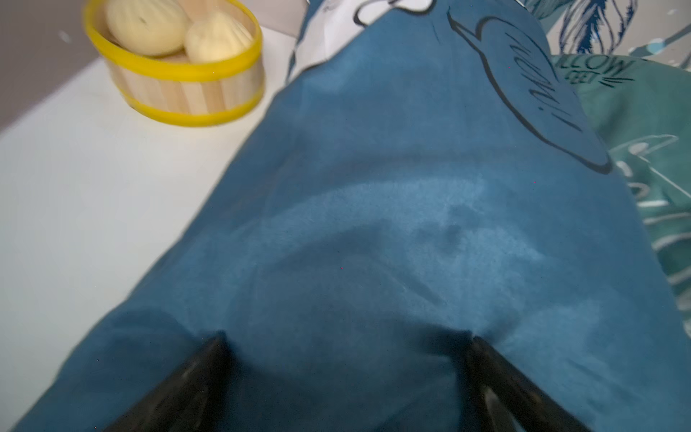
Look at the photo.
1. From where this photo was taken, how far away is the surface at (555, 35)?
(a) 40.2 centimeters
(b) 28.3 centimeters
(a)
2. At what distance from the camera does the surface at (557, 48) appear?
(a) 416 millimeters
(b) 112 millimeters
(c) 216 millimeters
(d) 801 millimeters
(a)
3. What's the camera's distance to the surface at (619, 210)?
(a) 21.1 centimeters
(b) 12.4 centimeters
(b)
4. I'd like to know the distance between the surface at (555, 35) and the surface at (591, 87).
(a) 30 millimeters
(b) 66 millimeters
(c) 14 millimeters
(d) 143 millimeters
(d)
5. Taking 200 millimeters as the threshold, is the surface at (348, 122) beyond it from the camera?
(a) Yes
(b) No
(b)
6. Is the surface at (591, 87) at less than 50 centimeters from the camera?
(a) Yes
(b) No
(a)
